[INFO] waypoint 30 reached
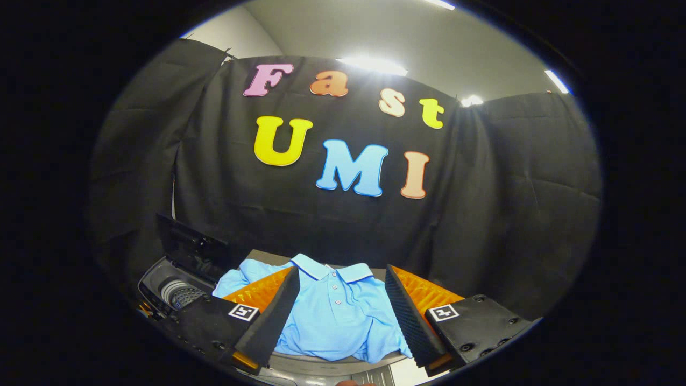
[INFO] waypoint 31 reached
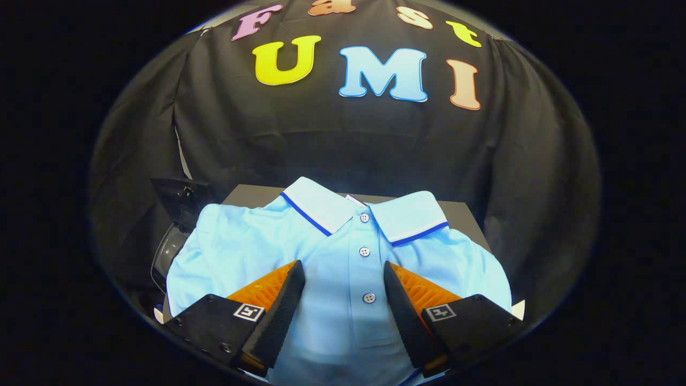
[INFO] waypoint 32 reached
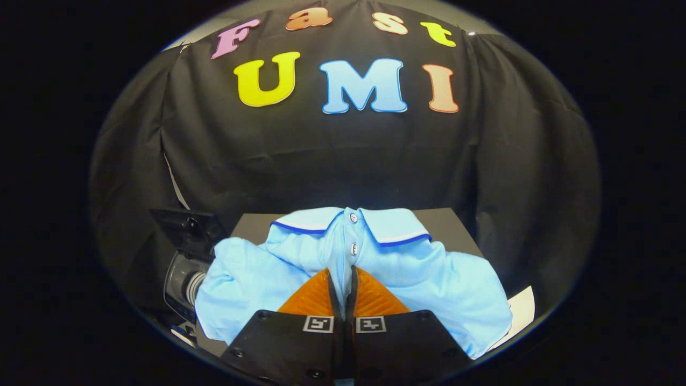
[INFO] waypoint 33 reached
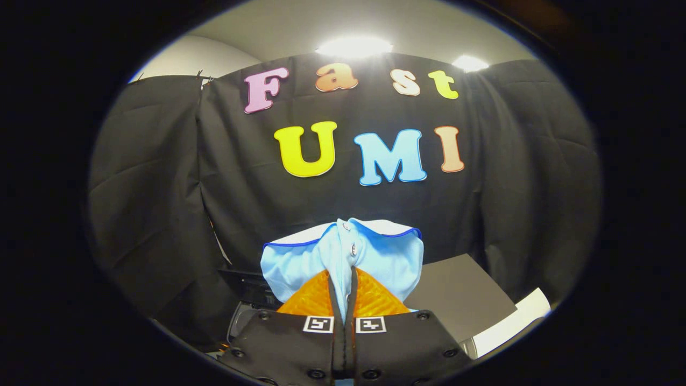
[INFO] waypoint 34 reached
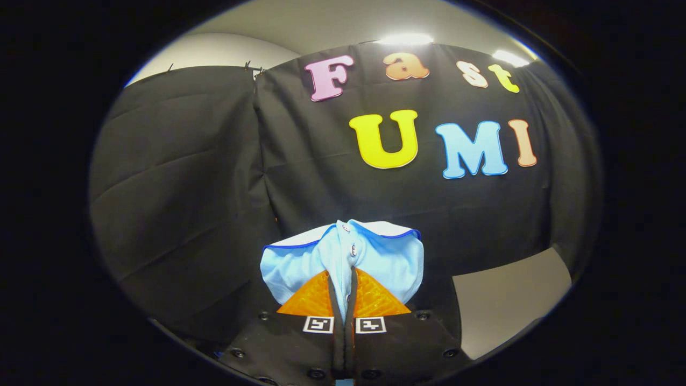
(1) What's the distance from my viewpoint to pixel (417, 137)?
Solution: 0.696 m or so.
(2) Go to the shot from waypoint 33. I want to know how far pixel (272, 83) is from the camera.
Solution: Pixel (272, 83) sits about 0.675 m away.
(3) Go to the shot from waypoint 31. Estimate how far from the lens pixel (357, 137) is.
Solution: I'd estimate 0.699 m.
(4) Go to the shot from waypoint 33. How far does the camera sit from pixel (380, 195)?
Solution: Somewhere near 0.877 m.
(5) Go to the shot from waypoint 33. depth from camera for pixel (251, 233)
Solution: Approximately 0.838 m.
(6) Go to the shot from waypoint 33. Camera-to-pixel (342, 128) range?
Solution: I'd estimate 0.794 m.
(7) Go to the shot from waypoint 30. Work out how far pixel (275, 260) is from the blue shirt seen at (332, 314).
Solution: Approximately 0.204 m.
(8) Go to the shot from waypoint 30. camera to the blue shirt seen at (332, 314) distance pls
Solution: Looks like 0.191 m.
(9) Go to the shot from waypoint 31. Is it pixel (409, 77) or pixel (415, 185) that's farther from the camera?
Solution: Pixel (415, 185) is further.
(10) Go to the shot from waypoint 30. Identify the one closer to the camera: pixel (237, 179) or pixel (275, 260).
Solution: Pixel (275, 260) is closer.
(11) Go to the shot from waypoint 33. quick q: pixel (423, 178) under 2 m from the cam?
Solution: Yes
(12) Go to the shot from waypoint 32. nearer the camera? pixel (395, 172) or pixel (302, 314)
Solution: Closer: pixel (302, 314)
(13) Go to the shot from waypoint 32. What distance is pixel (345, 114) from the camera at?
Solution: Roughly 0.651 m from the viewpoint.
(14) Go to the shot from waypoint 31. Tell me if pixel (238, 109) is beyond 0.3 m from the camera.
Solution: Yes
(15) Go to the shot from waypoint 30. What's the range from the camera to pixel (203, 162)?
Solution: 0.721 m from the camera.
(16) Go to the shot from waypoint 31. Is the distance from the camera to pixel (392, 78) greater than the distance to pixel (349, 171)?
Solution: No
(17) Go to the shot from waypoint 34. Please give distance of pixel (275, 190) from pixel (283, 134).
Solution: It's about 0.314 m.
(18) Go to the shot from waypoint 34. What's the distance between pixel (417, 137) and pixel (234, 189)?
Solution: Approximately 0.864 m.
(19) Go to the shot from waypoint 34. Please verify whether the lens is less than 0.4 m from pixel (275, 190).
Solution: No
